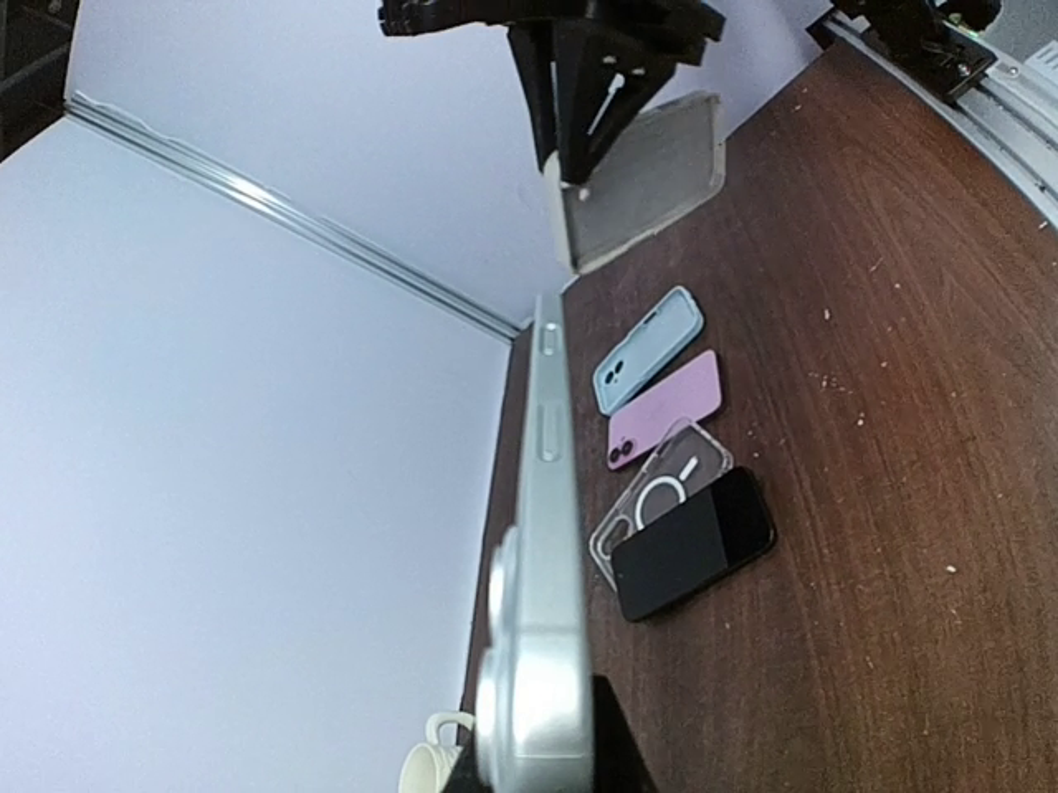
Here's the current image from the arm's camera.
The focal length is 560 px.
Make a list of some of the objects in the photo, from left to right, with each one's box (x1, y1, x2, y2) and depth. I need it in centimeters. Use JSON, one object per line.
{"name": "white mug", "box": [398, 712, 474, 793], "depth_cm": 46.3}
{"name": "light blue phone case", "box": [593, 286, 704, 416], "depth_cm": 56.0}
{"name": "pink smartphone", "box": [607, 350, 722, 471], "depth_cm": 48.8}
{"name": "black smartphone", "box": [612, 468, 775, 621], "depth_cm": 38.7}

